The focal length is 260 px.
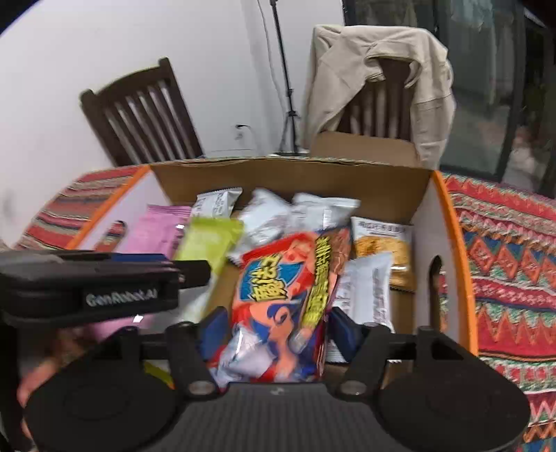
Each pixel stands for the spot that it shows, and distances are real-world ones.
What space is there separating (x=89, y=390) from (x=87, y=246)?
0.766 feet

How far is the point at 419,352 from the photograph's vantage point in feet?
0.224

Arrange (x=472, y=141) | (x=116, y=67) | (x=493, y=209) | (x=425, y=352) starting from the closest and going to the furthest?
(x=425, y=352), (x=493, y=209), (x=116, y=67), (x=472, y=141)

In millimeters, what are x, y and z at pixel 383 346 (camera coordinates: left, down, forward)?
(-35, 32, 77)

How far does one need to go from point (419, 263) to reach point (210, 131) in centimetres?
118.5

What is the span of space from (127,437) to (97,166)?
0.839 m

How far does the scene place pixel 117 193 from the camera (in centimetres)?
24.9

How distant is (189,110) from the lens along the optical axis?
0.947 m

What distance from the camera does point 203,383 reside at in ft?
0.189

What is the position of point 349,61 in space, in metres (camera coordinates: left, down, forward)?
(-0.240, -0.653, 0.685)

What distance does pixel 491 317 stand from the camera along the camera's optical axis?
0.508 feet

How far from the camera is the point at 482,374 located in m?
0.049

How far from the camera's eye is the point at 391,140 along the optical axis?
827mm

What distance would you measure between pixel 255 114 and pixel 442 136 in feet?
3.787

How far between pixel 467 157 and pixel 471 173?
0.123 meters

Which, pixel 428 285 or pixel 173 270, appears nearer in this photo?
pixel 173 270

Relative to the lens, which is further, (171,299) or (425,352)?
(171,299)

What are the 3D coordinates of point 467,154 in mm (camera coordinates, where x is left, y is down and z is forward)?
(-1368, -702, 1411)

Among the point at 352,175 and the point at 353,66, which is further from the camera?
the point at 353,66

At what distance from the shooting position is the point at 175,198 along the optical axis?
315mm

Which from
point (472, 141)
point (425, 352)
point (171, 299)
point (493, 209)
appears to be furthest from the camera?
point (472, 141)

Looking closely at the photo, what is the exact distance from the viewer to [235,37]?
42.36 inches

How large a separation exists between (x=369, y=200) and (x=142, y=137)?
802 millimetres
